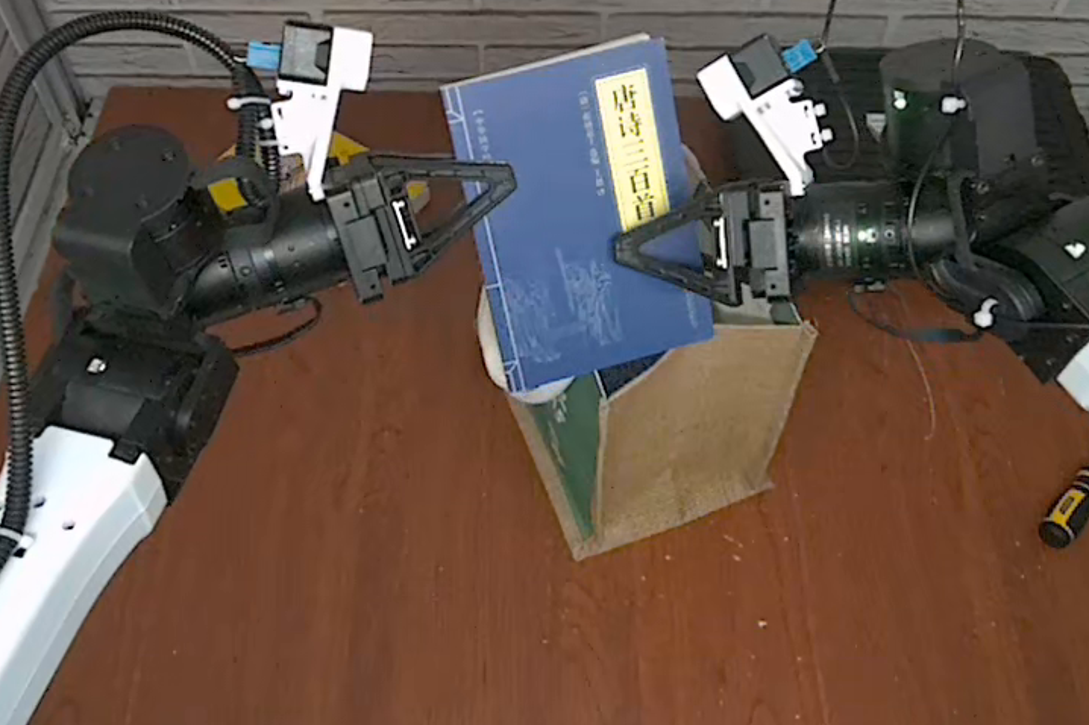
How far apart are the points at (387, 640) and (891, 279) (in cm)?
50.7
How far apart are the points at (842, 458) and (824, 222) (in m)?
0.45
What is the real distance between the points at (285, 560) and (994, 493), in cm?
60.7
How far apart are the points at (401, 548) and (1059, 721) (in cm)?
53.2
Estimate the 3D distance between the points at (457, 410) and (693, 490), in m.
0.22
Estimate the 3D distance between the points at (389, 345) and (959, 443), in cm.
52.3
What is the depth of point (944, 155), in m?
0.55
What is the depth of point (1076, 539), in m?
0.90
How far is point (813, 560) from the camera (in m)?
0.92
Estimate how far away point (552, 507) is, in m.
0.94
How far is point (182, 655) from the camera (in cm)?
86.0
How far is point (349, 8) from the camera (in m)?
1.18
